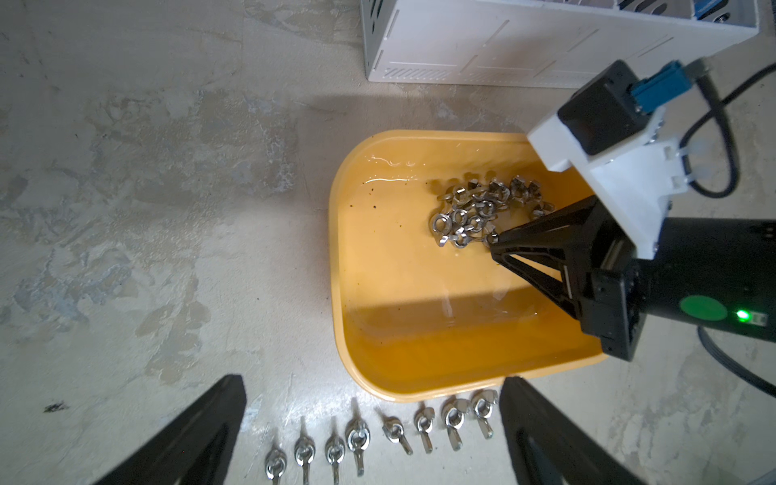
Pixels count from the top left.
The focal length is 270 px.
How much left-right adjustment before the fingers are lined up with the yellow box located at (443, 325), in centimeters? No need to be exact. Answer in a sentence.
Relative to the jaws, the side-to-side position of the yellow box located at (443, 325) is 6 cm to the right.
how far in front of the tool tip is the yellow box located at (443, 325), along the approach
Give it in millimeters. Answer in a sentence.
Projected onto the approach axis, the distance from the fingertips to the yellow box located at (443, 325) comes to 124 mm.
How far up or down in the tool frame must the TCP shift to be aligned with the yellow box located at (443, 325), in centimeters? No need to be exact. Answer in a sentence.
The TCP, moving up or down in the gripper's own frame to center on the yellow box located at (443, 325), needs to go 9 cm down.
